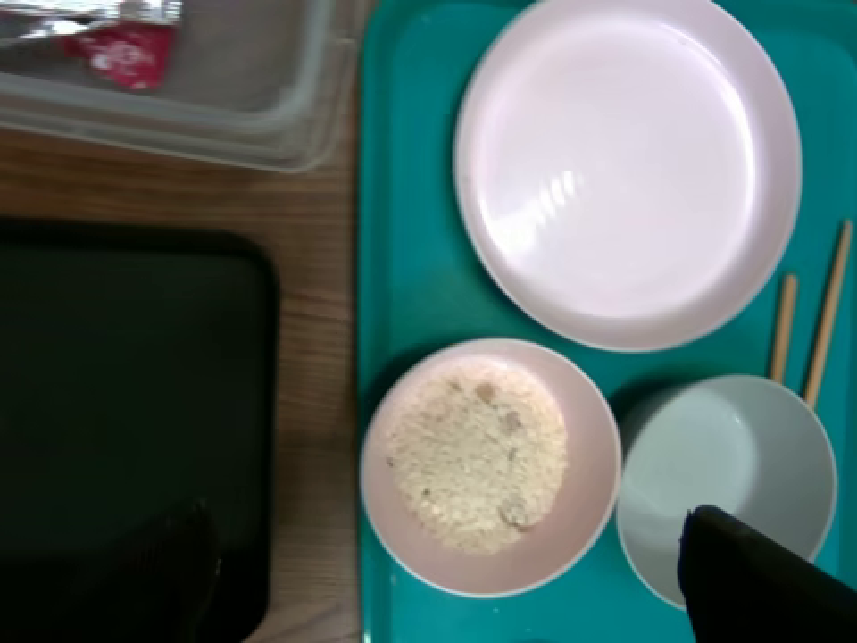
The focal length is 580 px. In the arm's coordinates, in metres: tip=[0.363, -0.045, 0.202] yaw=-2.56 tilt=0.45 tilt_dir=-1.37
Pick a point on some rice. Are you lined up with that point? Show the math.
Rice: at (475, 429)
Spot straight below the gripper: (378, 372)
Offset right in the picture ~ 0.049 m
Offset up in the picture ~ -0.027 m
Picture right, in the arm's axes = (cos(yaw), sin(yaw)) = (cos(-2.56), sin(-2.56)) = (-0.836, -0.549)
Picture up, in the arm's axes = (-sin(yaw), cos(yaw)) = (0.549, -0.836)
Move = offset right * picture right + offset up * picture up = 0.049 * (-0.836, -0.549) + (-0.027) * (0.549, -0.836) = (-0.056, -0.004) m
Goal = tip + move = (0.363, -0.045) + (-0.056, -0.004) = (0.307, -0.049) m
Distance to move = sqrt((-0.056)**2 + (-0.004)**2) = 0.056 m
Lined up (within 0.02 m)? 0.056 >= 0.02, so no
